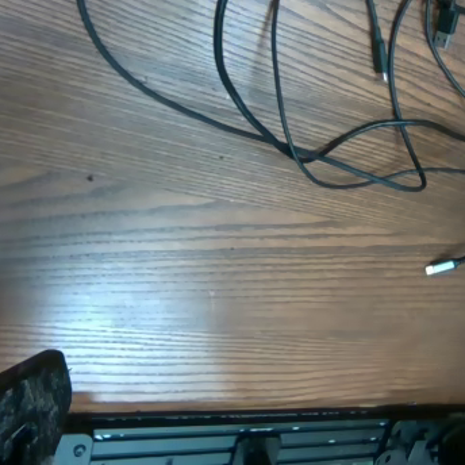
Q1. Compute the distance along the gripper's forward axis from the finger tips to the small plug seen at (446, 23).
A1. 31.4 cm

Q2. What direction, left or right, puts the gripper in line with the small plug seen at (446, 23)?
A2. right

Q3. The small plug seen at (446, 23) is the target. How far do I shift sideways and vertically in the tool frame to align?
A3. right 12.7 cm; up 6.2 cm

